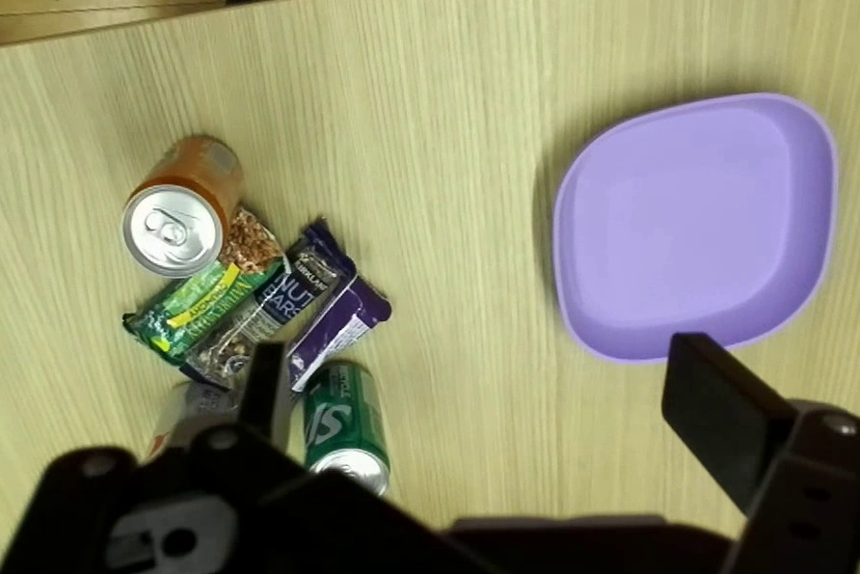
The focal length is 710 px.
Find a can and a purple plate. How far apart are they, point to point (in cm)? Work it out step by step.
Can: at (344, 435), depth ≈ 44.6 cm
Purple plate: at (696, 196), depth ≈ 48.0 cm
Difference in the image plane ≈ 28.5 cm
Depth difference = 48.0 − 44.6 = 3.4 cm
Distance = √(difference in the image plane² + depth difference²) = √(28.5² + 3.4²) = 28.7 cm
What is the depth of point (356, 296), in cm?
49.1
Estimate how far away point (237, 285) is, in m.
0.474
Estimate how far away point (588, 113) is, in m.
0.453
